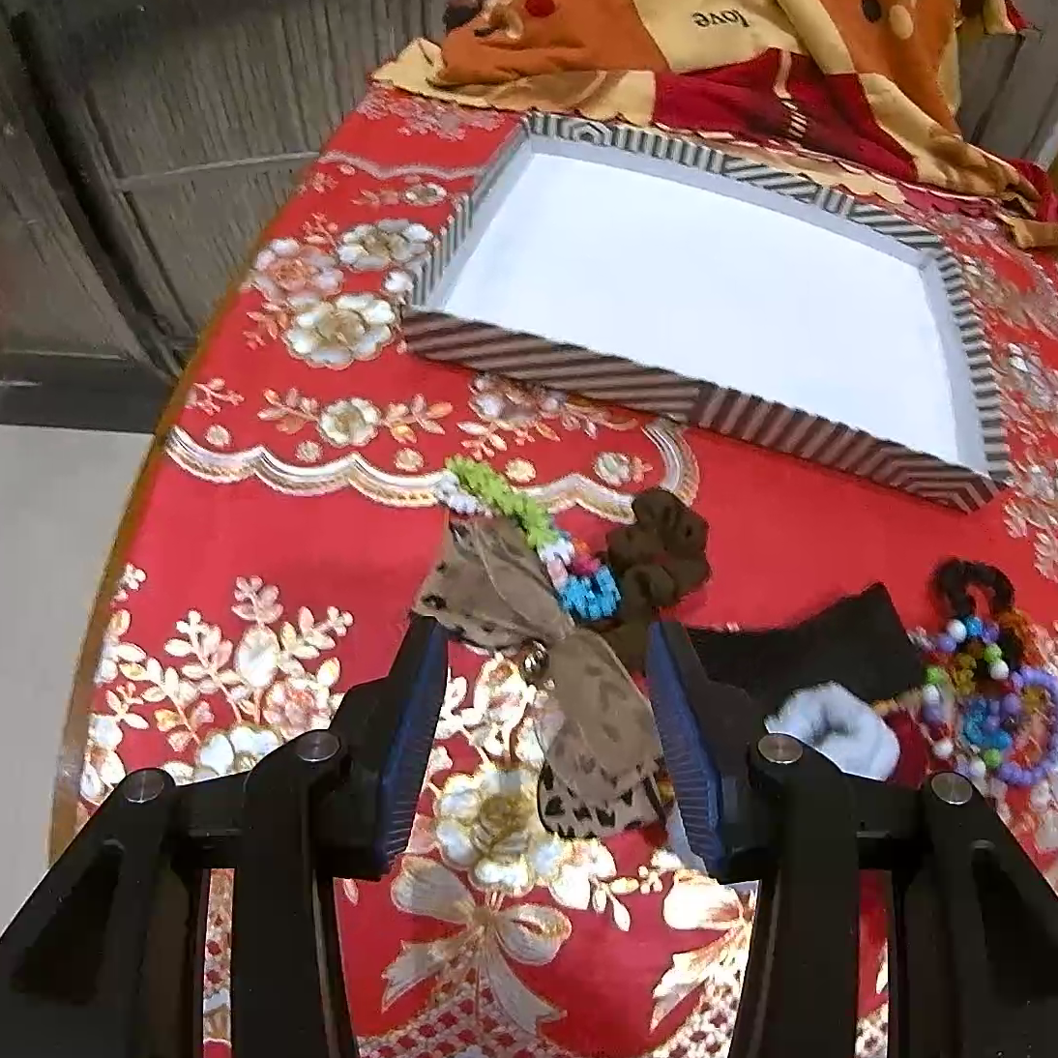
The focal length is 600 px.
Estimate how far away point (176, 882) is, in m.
0.054
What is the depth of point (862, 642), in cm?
20.9
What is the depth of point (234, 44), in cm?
58.8
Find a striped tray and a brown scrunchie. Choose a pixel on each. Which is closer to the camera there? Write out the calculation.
Striped tray: pixel (435, 333), depth: about 27.9 cm
Brown scrunchie: pixel (656, 559), depth: about 22.5 cm
Depths: 22.5 < 27.9
Closer to the camera: brown scrunchie
